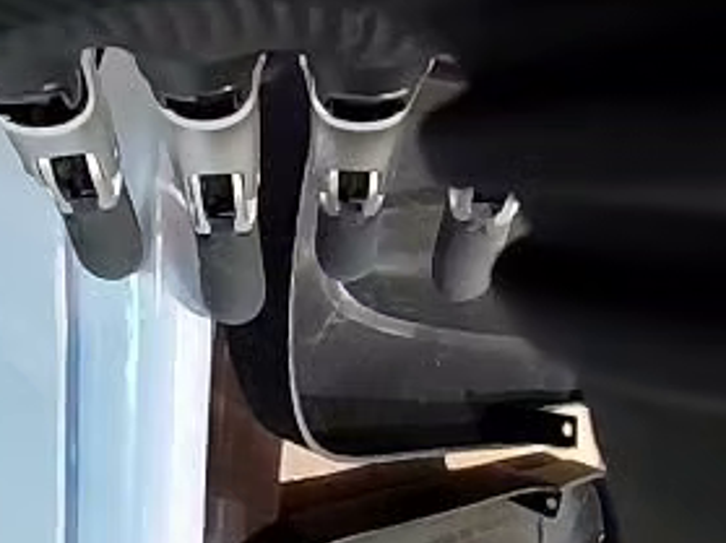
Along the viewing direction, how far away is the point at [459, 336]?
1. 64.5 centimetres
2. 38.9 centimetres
2. 38.9 centimetres
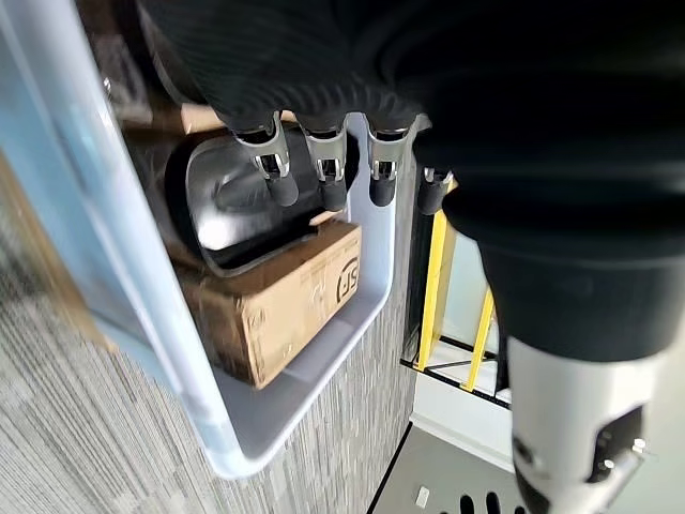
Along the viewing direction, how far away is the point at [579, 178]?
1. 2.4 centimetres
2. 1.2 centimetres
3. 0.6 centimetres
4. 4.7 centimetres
4. 4.7 centimetres
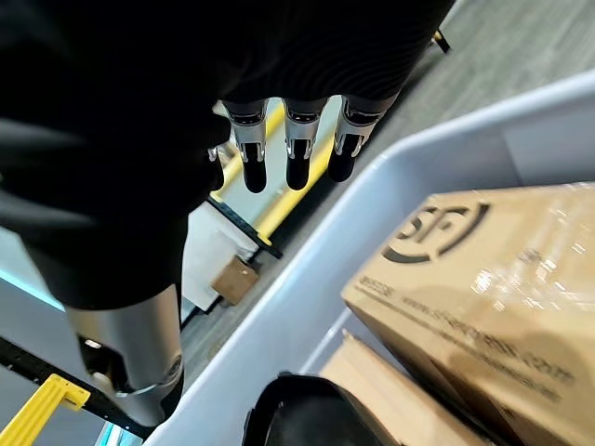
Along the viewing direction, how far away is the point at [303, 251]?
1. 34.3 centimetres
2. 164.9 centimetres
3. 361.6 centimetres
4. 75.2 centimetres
1. 34.3 centimetres
